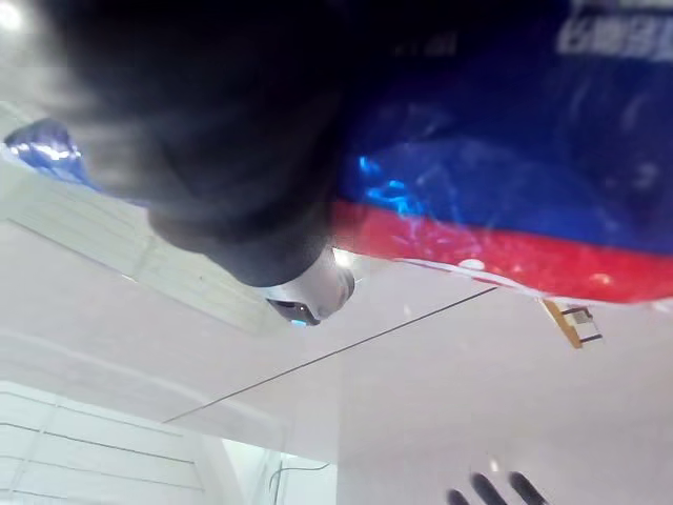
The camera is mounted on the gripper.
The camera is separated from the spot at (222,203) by 76 mm.
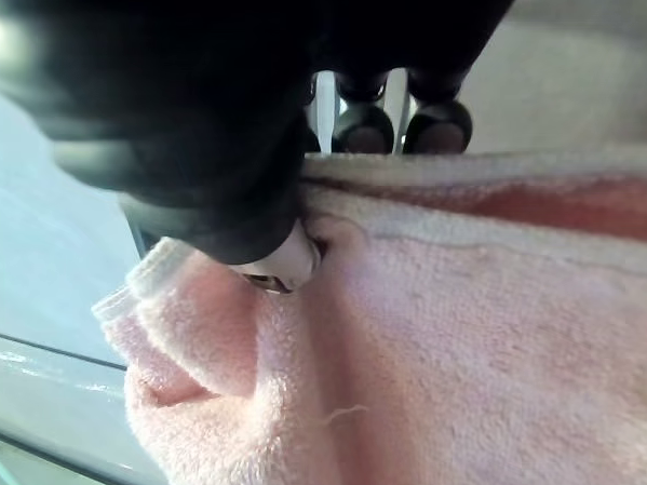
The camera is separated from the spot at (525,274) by 113 mm.
